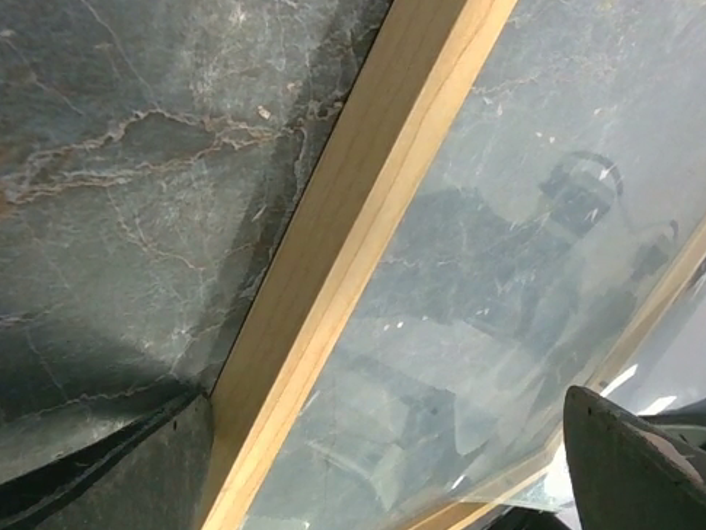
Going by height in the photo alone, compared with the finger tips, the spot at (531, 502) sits lower.
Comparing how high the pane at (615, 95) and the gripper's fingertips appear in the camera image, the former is higher.
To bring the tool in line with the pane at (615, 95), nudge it right.
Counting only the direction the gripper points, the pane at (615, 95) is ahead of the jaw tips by 11.9 centimetres.
